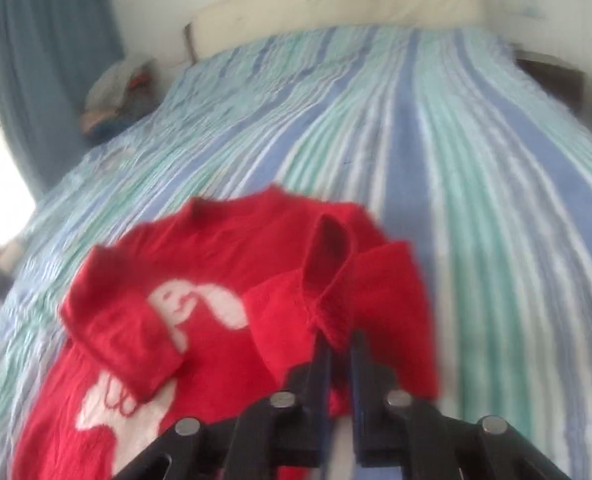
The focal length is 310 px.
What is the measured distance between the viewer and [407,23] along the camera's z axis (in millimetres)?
1098

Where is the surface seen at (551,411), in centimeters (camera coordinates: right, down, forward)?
(15.5, 10.6, 11.7)

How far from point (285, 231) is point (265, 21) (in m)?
1.537

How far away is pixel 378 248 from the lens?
17.8cm

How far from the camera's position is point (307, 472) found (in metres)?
0.148

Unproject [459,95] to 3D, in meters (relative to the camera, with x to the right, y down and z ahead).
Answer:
(0.329, -0.312, 0.526)

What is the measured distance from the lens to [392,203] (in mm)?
305

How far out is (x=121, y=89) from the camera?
1723 mm

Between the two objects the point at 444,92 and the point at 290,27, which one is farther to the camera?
the point at 290,27

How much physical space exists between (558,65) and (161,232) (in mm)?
1547

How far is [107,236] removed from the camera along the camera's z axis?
473 mm

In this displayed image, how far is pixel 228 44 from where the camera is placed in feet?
4.843

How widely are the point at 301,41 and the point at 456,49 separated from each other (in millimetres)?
702

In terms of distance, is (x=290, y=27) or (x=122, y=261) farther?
(x=290, y=27)

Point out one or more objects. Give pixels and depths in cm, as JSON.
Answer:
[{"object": "striped bedspread", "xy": [509, 197], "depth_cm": 25.8}]

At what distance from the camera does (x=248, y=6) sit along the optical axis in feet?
4.278

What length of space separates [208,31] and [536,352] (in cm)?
202.3

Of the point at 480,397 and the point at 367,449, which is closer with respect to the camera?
the point at 367,449
